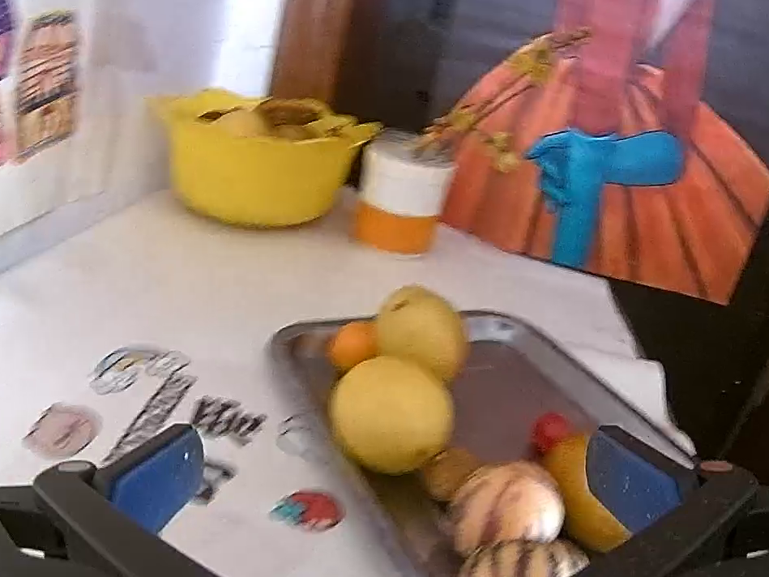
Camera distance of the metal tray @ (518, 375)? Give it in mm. 400 millimetres
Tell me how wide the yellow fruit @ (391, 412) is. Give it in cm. 5.6 centimetres
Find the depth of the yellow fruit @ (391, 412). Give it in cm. 27.3 centimetres
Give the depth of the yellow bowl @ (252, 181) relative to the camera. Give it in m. 0.499 metres
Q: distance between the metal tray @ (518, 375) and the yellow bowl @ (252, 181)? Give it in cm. 27.3 centimetres
